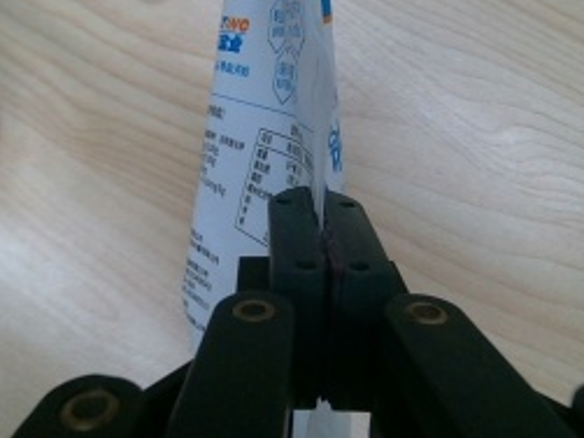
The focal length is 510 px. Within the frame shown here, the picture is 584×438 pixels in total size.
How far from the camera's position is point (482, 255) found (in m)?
0.219

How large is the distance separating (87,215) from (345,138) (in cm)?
11.3

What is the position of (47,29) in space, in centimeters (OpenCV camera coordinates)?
(-10.3, -8.0, 20.6)

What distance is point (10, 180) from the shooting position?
0.205 metres

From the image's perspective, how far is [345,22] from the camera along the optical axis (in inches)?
8.48

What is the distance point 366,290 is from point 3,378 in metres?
0.188

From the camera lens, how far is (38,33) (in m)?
0.206

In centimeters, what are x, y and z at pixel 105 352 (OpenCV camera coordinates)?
(-7.8, 5.6, 20.7)

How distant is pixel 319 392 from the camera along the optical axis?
8.7cm

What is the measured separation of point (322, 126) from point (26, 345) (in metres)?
0.167

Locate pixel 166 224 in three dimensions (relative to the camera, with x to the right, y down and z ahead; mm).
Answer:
(-53, 2, 209)

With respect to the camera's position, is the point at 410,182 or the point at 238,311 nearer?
the point at 238,311

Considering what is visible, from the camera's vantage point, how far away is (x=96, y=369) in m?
0.207

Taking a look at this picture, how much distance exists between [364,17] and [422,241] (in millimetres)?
98

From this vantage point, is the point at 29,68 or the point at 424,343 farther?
the point at 29,68

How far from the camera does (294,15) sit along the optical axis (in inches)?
4.54

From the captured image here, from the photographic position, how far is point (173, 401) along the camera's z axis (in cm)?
6.8

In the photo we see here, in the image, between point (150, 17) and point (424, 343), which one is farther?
point (150, 17)

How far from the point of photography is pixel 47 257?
0.675ft

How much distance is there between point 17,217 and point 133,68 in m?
0.079
